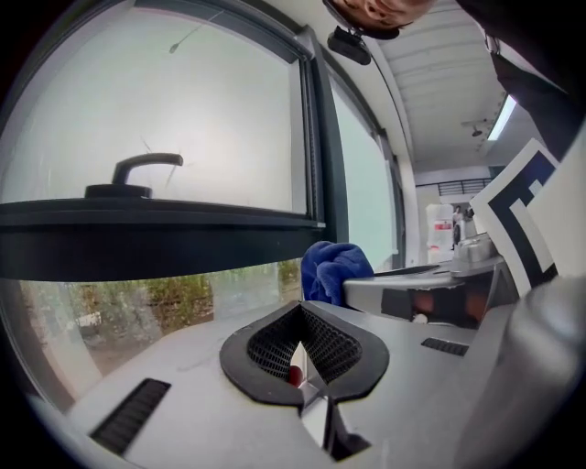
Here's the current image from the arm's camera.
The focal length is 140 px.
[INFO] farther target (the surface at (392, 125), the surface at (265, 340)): The surface at (392, 125).
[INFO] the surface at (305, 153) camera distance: 35.6 centimetres.
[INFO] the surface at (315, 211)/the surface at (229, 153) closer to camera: The surface at (229, 153).
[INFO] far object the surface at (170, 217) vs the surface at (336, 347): The surface at (170, 217).
